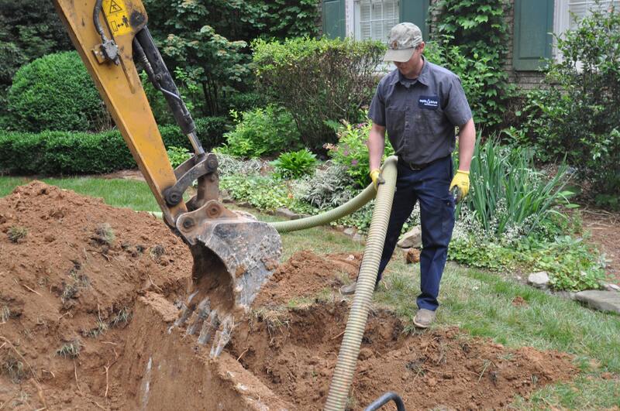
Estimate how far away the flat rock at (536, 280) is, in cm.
503.5
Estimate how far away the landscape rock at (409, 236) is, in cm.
590.2
